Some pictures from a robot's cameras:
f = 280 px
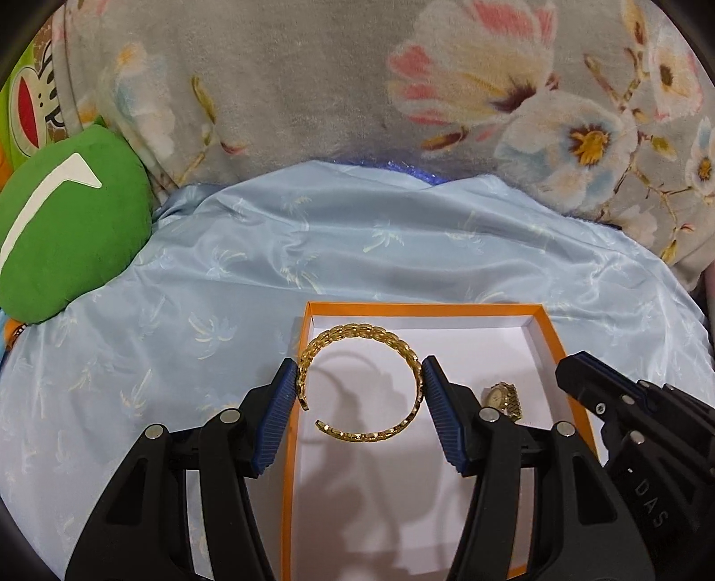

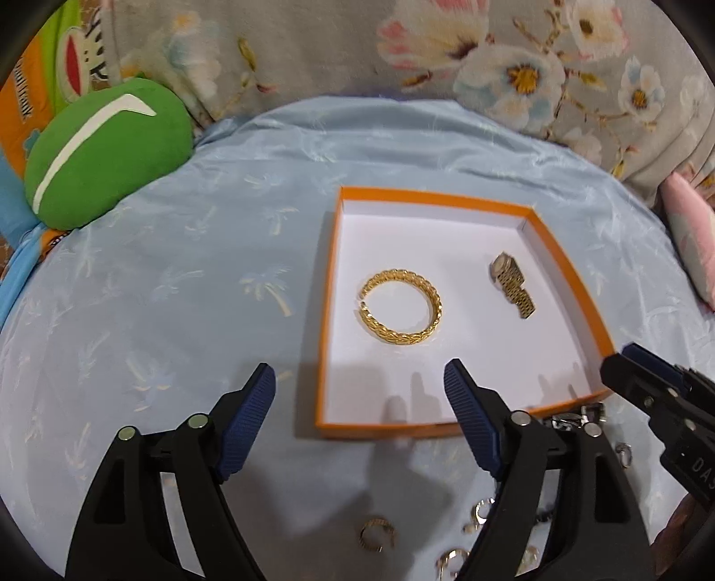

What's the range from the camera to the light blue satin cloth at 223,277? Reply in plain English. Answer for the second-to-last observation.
Looks like 25.0 centimeters.
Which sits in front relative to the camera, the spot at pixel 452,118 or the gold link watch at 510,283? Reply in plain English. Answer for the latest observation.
The gold link watch at 510,283 is closest.
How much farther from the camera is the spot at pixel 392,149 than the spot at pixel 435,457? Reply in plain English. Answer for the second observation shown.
22.8 centimeters, approximately.
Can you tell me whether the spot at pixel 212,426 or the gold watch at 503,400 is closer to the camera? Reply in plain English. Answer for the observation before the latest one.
I'd say the spot at pixel 212,426.
